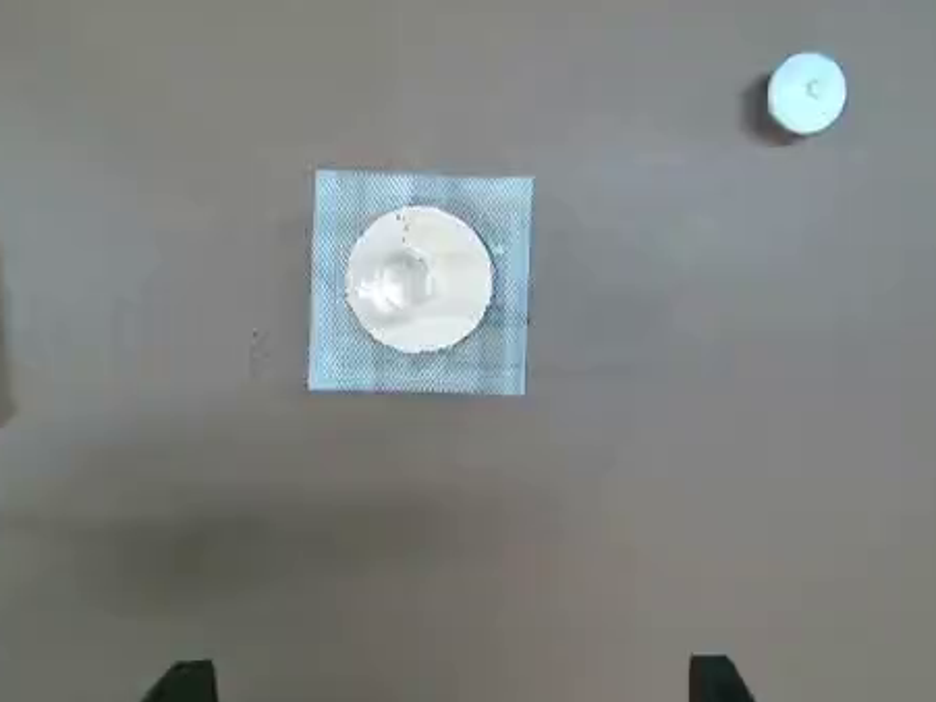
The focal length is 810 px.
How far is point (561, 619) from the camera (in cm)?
61.2
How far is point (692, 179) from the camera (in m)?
0.575
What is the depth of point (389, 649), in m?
0.619
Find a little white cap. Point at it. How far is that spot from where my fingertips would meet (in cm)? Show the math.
Where the fingertips would meet: pixel (460, 663), depth ≈ 15.6 cm
Little white cap: pixel (808, 88), depth ≈ 53.3 cm
Forward = object depth - fingertip depth = 53.3 - 15.6 = 37.7 cm
Right of the fingertips ≈ 21.1 cm
Down from the fingertips ≈ -25.0 cm
Distance = √(forward² + right² + down²) = √(37.7² + 21.1² + (-25.0)²) = 49.9 cm
